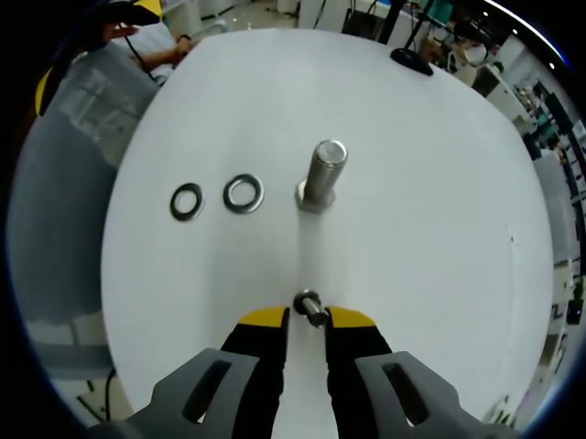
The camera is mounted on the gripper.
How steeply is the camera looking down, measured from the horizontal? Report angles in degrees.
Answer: 74°.
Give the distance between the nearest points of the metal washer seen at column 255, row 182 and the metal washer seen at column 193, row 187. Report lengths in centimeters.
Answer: 1.7 cm.
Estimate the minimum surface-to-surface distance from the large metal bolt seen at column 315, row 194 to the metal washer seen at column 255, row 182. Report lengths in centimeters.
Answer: 2.6 cm.
